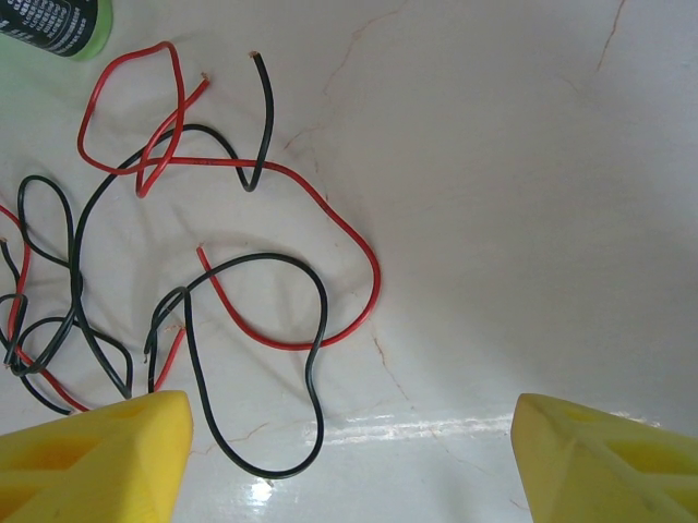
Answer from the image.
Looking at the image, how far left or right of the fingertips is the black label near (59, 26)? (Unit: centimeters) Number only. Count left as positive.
16.0
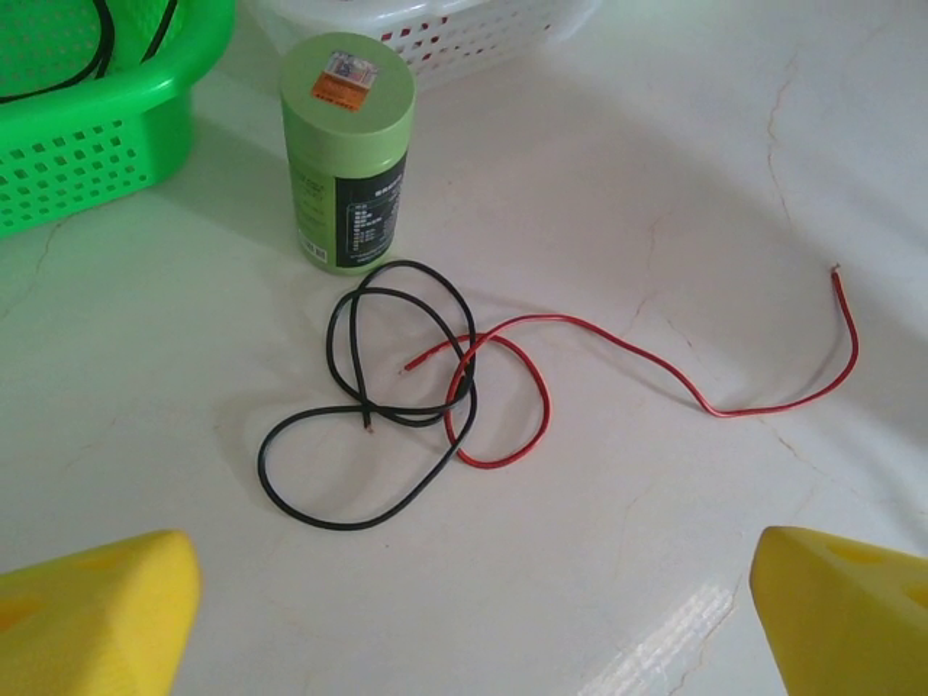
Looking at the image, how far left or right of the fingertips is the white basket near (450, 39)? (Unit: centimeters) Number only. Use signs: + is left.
1.1
